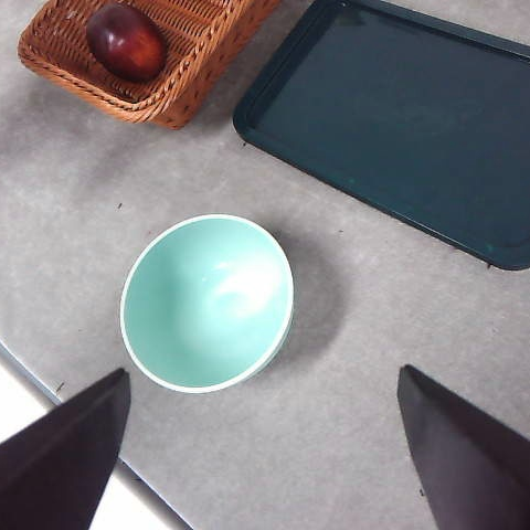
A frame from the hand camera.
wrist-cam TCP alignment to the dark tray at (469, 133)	15.0 cm right, then 2.9 cm up
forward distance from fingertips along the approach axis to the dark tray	27.0 cm
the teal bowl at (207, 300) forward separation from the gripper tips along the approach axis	23.9 cm
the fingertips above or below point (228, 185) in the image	Below
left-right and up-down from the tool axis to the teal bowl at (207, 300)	4.4 cm left, then 9.2 cm down
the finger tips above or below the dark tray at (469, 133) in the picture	Below
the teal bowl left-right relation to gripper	Left
